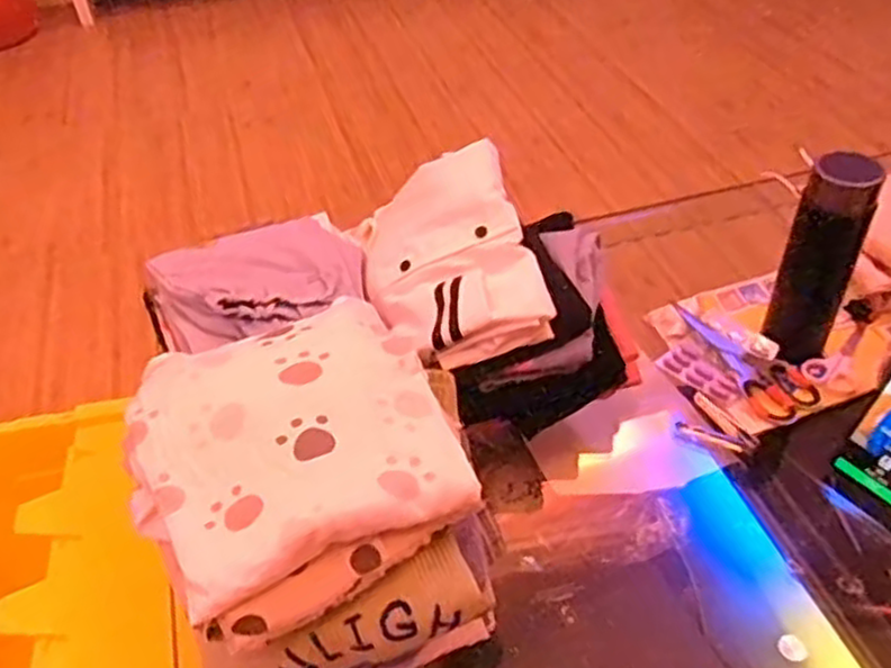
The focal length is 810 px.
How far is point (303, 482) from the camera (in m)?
0.48
